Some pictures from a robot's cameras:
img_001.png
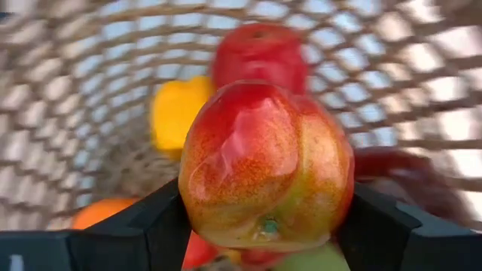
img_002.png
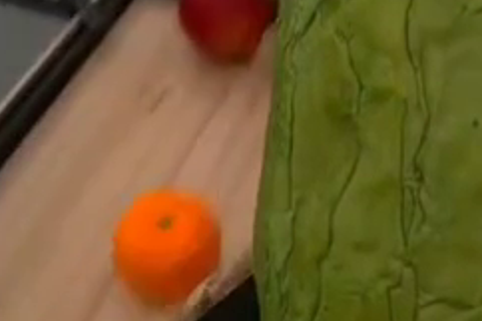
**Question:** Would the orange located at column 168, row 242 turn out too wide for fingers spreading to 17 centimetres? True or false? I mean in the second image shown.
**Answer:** False

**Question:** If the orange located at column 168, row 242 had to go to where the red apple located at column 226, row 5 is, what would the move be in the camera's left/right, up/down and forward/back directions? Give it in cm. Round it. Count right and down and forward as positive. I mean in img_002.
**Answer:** 2, -19, 14

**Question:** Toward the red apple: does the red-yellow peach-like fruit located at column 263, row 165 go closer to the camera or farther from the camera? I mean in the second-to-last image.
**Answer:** farther

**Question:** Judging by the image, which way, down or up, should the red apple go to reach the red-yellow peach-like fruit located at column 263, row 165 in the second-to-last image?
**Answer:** down

